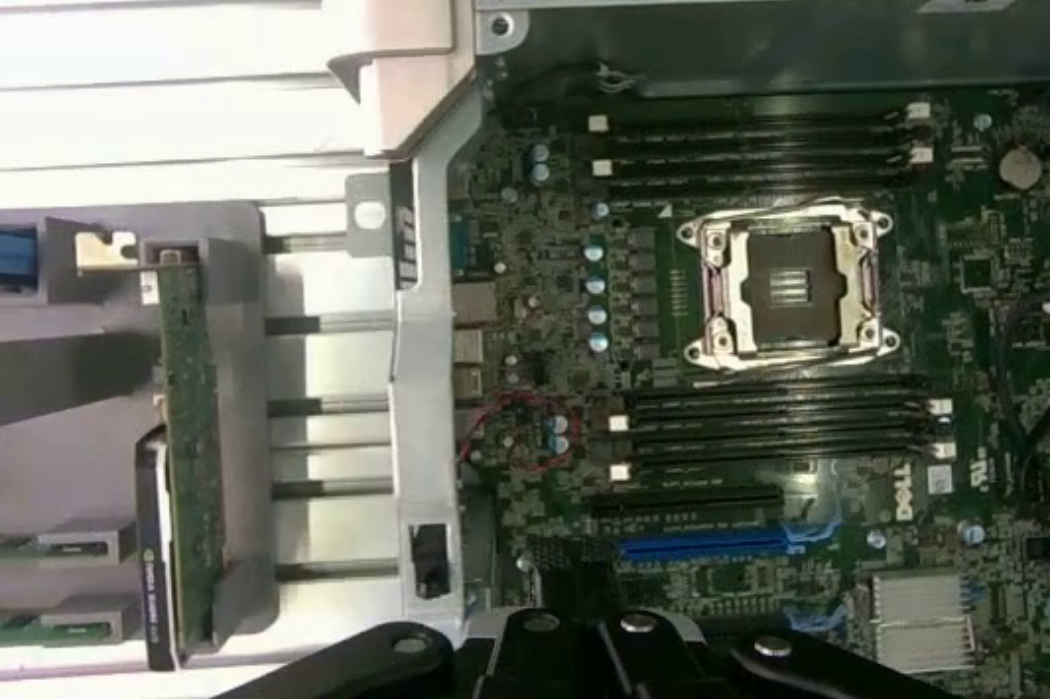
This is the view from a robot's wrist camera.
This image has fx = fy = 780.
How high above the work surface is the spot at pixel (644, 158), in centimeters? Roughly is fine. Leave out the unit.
2
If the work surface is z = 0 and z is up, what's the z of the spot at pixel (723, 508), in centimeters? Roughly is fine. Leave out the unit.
2
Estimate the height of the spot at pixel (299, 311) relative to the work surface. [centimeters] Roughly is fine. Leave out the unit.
0
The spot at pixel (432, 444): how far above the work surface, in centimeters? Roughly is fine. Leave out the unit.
17
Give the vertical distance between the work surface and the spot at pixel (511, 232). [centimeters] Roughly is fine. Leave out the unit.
2
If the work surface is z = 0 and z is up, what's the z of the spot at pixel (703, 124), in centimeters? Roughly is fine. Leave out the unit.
2
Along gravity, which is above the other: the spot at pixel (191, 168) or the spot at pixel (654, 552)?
spot at pixel (654, 552)
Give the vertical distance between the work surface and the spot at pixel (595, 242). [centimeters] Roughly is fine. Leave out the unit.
2
